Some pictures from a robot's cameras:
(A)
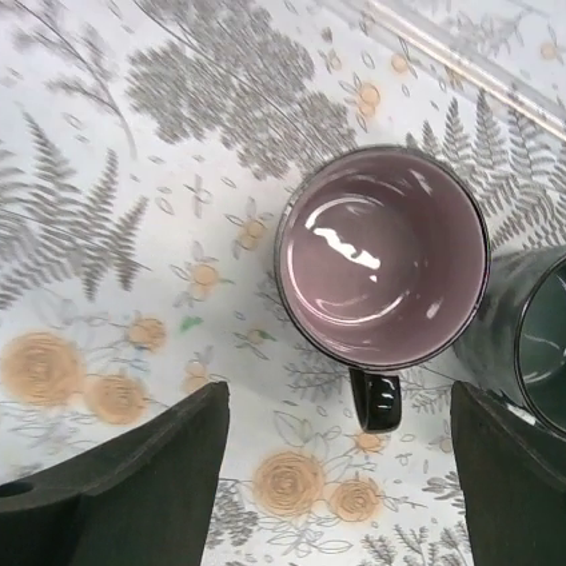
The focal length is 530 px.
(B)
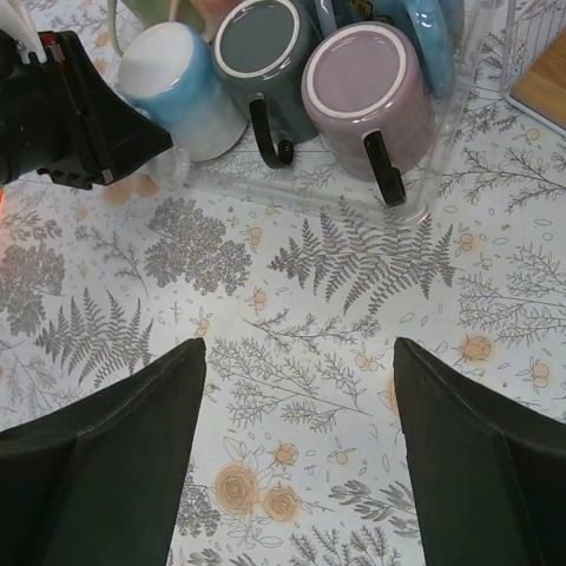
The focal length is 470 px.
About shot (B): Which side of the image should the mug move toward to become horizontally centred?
right

